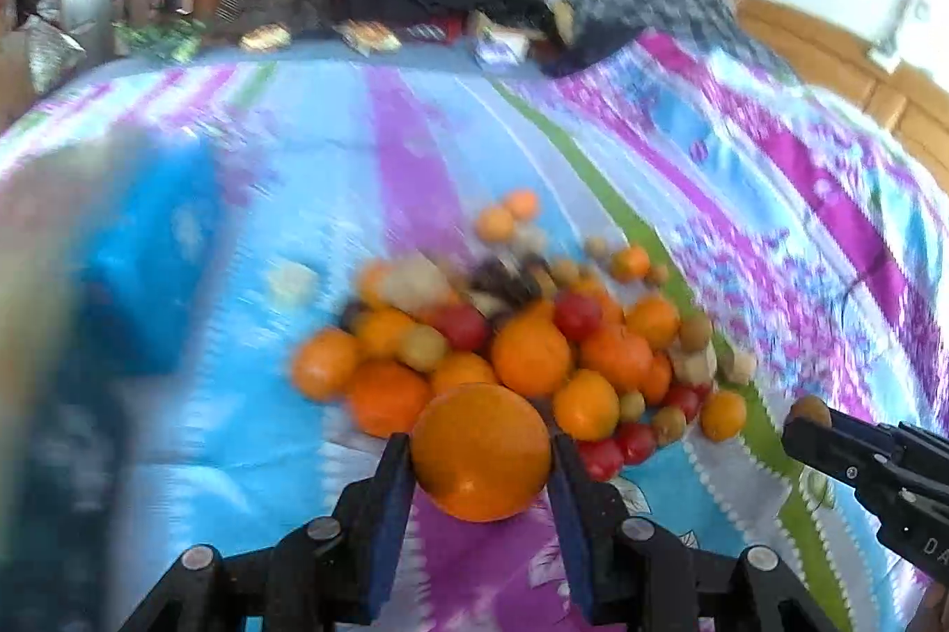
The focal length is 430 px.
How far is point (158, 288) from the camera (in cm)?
17.9
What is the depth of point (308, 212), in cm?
33.2
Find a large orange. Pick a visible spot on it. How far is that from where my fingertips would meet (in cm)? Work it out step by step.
Where the fingertips would meet: pixel (473, 457), depth ≈ 13.1 cm
Large orange: pixel (479, 442), depth ≈ 10.3 cm
Forward = object depth − fingertip depth = 10.3 − 13.1 = -2.8 cm
Right of the fingertips ≈ 0.2 cm
Down from the fingertips ≈ -1.1 cm
Straight-line distance = √(forward² + right² + down²) = √((-2.8)² + 0.2² + (-1.1)²) = 3.0 cm
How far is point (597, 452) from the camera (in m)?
0.22
